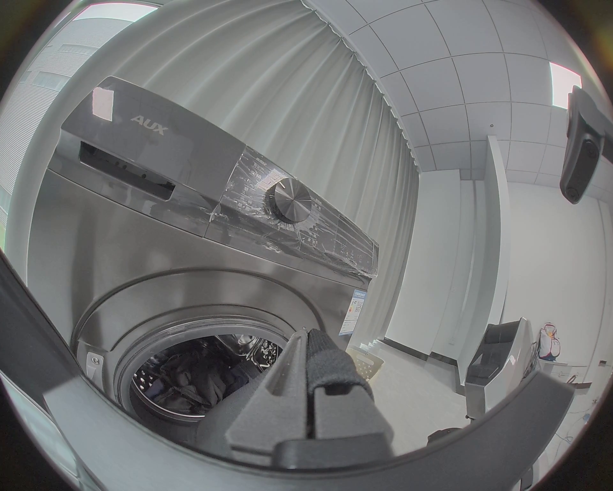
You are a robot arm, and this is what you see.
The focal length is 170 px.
Input: Give me the range from the camera to the point at (x=421, y=264). Reply in plain English.
Output: Seen from the camera, the point at (x=421, y=264) lies at a depth of 211.8 cm.
Input: I want to know how far the point at (x=274, y=228) is from the camera. Reply in plain English.
Output: The range from the camera to the point at (x=274, y=228) is 19.8 cm.
Input: How far into the scene is the point at (x=430, y=312), counting from the camera? Reply in plain English.
Output: The point at (x=430, y=312) appears at a camera distance of 183.3 cm.
Input: Which would the camera see as farther away: the point at (x=309, y=169) or the point at (x=280, y=137)? Reply in plain English.
Output: Between the point at (x=280, y=137) and the point at (x=309, y=169), the one that lies farther from the camera is the point at (x=309, y=169).
